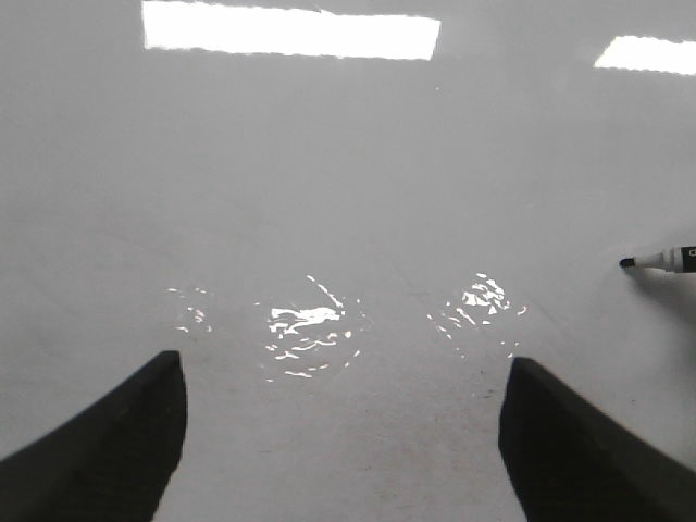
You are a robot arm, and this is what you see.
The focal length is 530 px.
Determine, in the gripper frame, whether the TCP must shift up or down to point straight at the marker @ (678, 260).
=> Down.
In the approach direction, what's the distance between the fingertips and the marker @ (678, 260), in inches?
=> 6.9in.
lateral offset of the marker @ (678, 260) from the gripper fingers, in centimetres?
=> Right: 18.3cm.
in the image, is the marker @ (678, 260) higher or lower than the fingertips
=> Higher.
